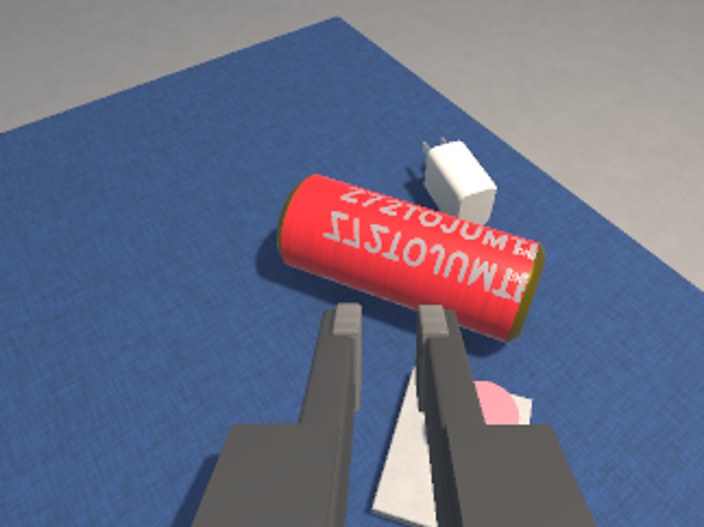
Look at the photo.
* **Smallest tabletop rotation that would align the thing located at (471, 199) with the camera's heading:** 17°
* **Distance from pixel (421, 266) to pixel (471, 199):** 7 cm
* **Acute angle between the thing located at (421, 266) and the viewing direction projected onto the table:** 62°
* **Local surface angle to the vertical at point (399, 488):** 90°
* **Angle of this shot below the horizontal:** 52°
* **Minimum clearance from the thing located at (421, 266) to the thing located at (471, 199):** 2 cm
